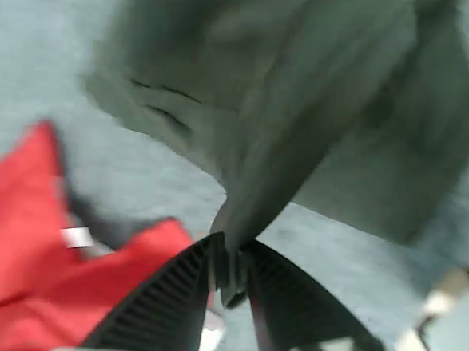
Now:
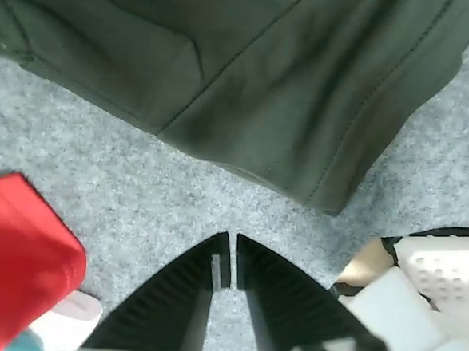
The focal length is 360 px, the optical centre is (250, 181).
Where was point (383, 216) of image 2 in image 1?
[462, 248]
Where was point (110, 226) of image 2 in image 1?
hidden
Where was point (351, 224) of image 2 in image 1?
[430, 256]
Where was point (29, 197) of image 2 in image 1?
[179, 233]
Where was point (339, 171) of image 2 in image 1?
[407, 207]
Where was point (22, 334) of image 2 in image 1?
hidden
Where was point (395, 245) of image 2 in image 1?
out of view
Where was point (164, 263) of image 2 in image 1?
hidden
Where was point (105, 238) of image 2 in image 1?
hidden
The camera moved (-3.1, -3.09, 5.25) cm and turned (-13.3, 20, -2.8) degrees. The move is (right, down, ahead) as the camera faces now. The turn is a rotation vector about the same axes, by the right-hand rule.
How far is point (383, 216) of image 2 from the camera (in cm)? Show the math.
In image 1: (462, 248)
Lens distortion: small
Without the rotation = (462, 248) rotated by (13.3, -20, 2.8) degrees = (313, 166)
Parallax in x = 313 − 383 = -70 px
Pixels from centre = 313 − 250 = 63 px
Depth = (focal length × move right − pixels from centre × move ahead) ÷ parallax = (360 × (-3.1) − 63 × 5.25) ÷ (-70) = (-1116 − 330.75) ÷ (-70) = -1446.75 ÷ (-70) = 20.7 cm
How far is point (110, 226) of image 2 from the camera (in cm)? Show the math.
In image 1: hidden, so can't triangulate
Estimated depth ≈ 18.3 cm
